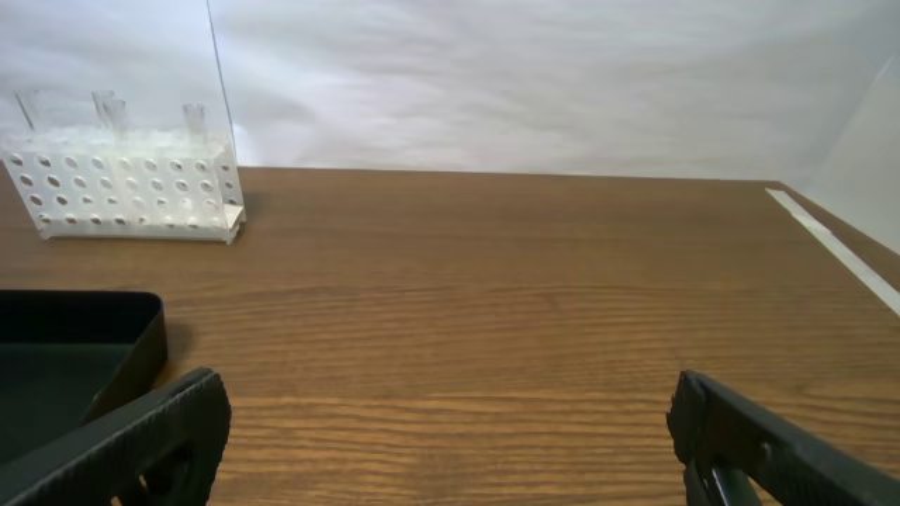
In which direction and by how much should the end effector translate sideways to align with the white perforated rack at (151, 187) (cm)?
28.7 cm left
Relative to my gripper, is the black tray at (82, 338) on the left or the right?
Left
From where this photo was taken, how far away is the white perforated rack (cm)?
40.7 cm
Can you tell how far the black tray is from the camera (cm)?
32.2 cm
